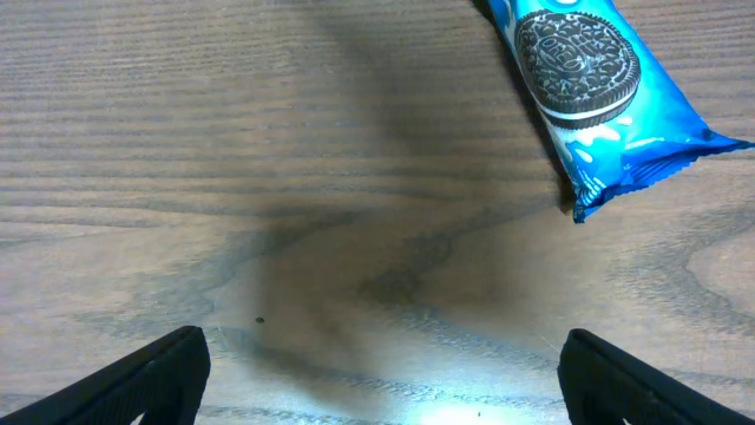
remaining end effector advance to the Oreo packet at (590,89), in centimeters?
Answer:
Approx. 6.1 cm.
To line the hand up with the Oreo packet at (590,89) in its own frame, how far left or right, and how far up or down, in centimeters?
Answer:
7.0 cm to the right / 5.4 cm up.
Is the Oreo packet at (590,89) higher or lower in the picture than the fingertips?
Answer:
Higher.
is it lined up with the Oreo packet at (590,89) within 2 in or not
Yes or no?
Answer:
No.
